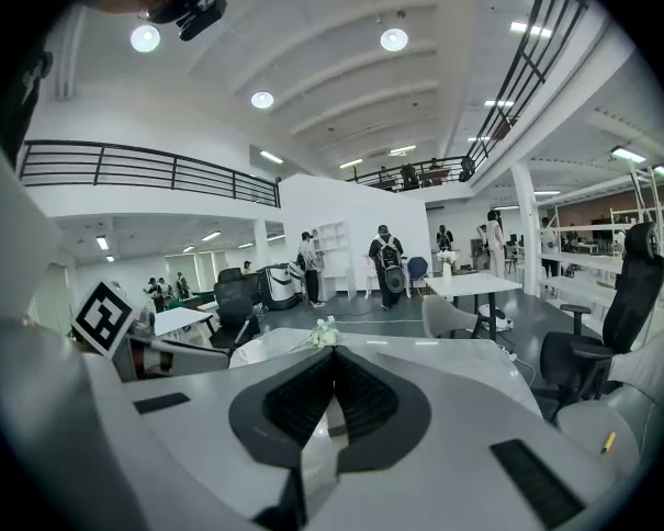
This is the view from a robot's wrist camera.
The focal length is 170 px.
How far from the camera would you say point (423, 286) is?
Around 3.62 m.
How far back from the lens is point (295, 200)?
Around 4.62 m.
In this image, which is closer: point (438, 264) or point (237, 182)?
Point (237, 182).
